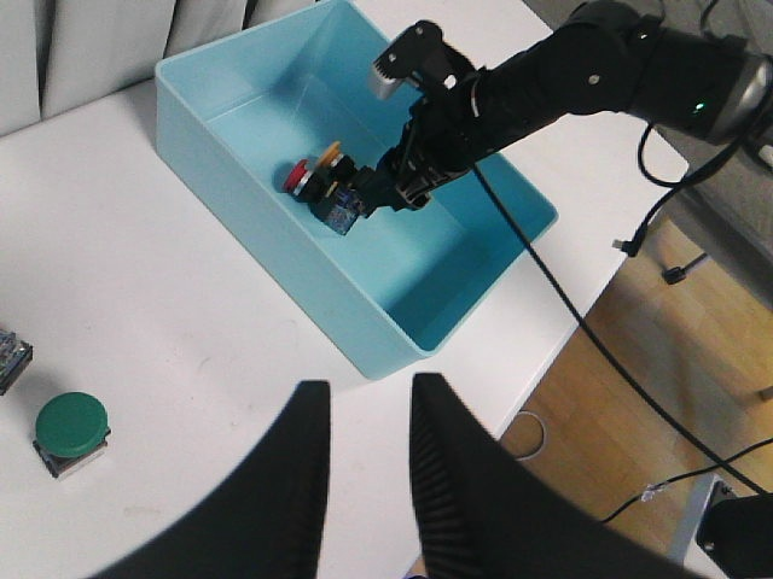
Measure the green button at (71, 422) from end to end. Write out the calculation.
True size ≈ 3.7 cm
Edge pixels: (71, 393), (71, 457)
Size in pixels = 457 − 393 = 64 px
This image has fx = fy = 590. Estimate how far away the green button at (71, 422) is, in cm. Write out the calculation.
Distance from the camera = focal length × true size ÷ size in pixels = 590 × 3.7 ÷ 64 = 34.1 cm
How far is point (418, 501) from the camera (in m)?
0.10
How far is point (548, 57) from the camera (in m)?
0.37
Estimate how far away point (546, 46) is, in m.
0.38
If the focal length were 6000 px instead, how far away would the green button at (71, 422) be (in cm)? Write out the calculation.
Distance from the camera = focal length × true size ÷ size in pixels = 6000 × 3.7 ÷ 64 = 346.9 cm
